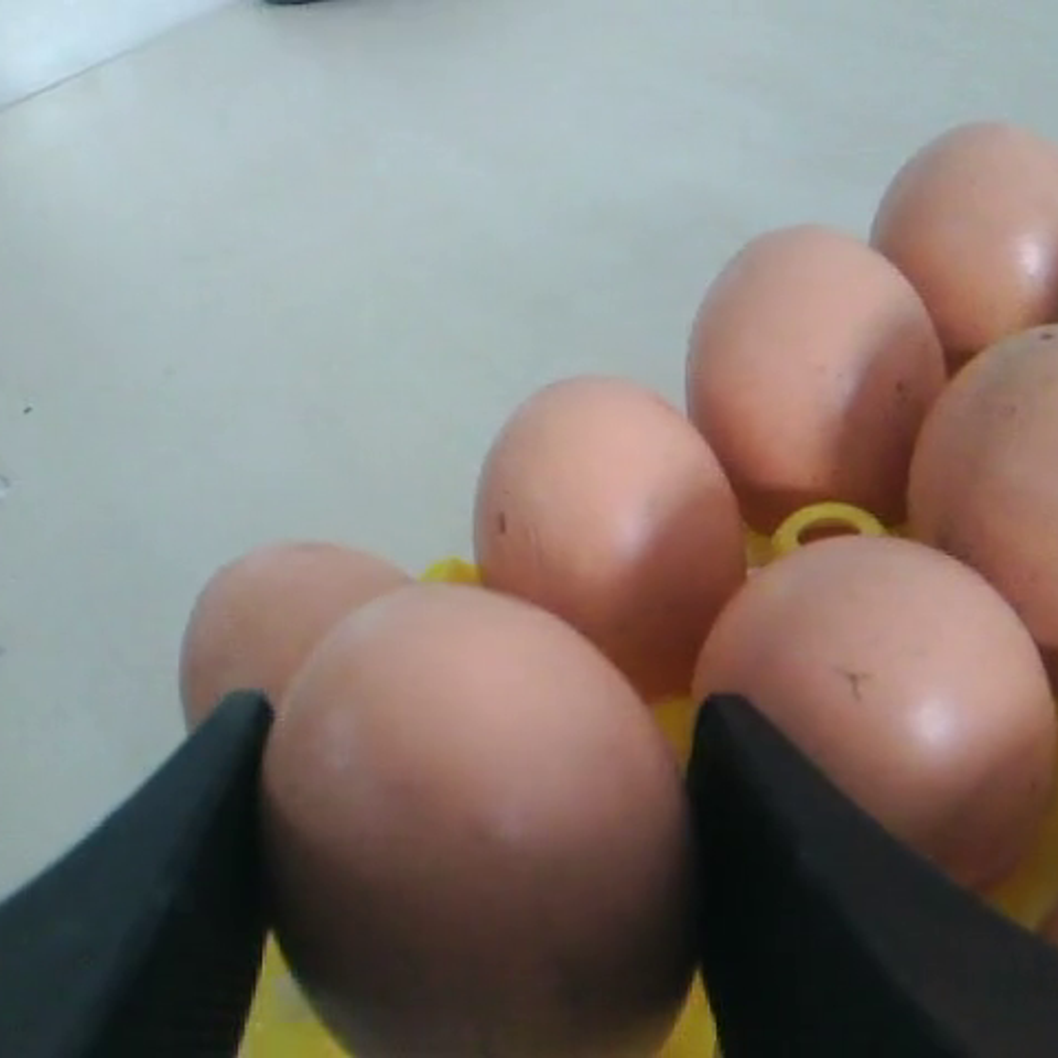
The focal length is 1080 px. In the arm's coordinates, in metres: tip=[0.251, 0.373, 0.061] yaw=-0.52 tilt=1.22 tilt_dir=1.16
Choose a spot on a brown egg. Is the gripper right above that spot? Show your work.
Brown egg: pixel (477, 825)
Going straight down, the gripper lands at: (487, 772)
Offset right in the image ≈ 0.005 m
Offset up in the image ≈ -0.021 m
Image right, in the arm's axes = (cos(yaw), sin(yaw)) = (cos(-0.52), sin(-0.52)) = (0.868, -0.497)
Image up, in the arm's axes = (-sin(yaw), cos(yaw)) = (0.497, 0.868)
Move = offset right * image right + offset up * image up = 0.005 * (0.868, -0.497) + (-0.021) * (0.497, 0.868) = (-0.006, -0.021) m
Goal = tip + move = (0.251, 0.373) + (-0.006, -0.021) = (0.245, 0.352) m
Distance to move = sqrt((-0.006)^2 + (-0.021)^2) = 0.022 m
Lined up (within 0.02 m)? 0.022 >= 0.02, so no
